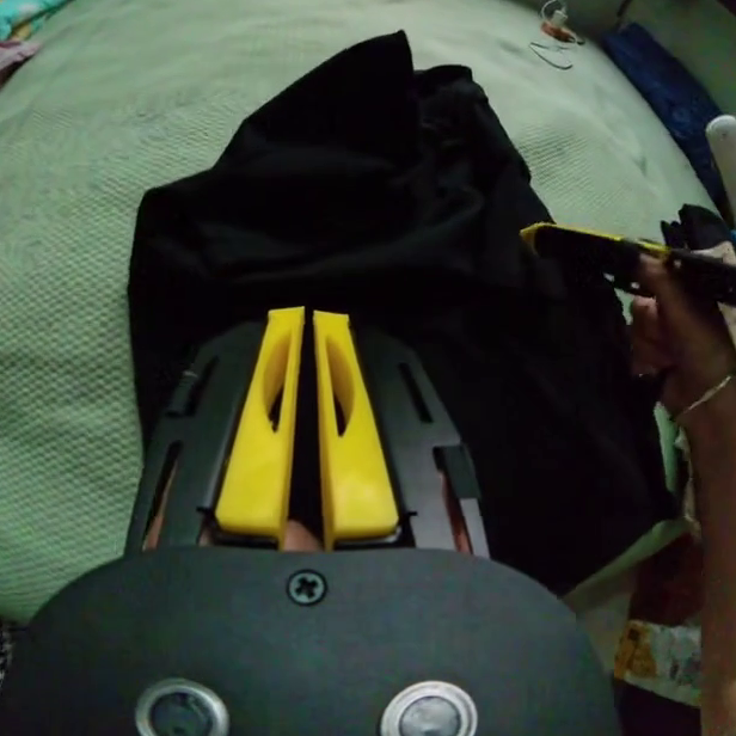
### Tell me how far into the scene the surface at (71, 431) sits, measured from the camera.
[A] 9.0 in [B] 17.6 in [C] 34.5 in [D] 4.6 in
A

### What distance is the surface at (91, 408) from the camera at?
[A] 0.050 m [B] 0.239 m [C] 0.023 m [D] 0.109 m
B

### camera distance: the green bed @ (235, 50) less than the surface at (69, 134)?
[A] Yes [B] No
B

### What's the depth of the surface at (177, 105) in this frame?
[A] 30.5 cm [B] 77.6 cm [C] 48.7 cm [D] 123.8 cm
A

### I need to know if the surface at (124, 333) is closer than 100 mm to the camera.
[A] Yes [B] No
B

